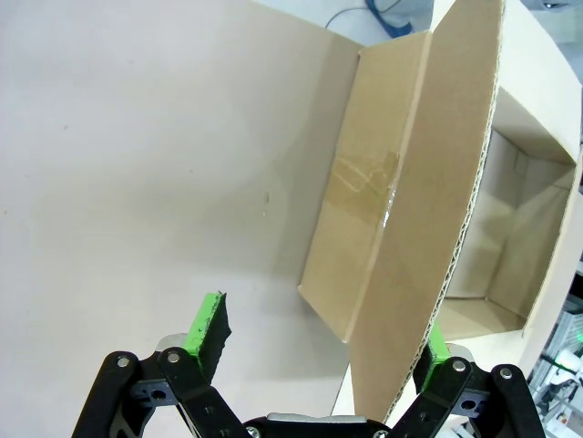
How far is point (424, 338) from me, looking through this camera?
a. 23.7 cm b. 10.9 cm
b.
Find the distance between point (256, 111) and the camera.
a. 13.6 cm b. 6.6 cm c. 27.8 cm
c.
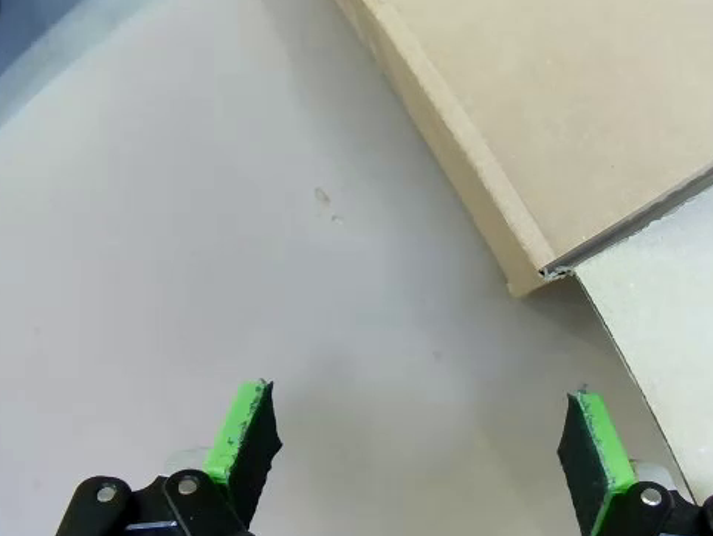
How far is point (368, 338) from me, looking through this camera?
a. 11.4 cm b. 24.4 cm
b.
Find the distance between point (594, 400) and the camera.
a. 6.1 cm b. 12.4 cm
b.
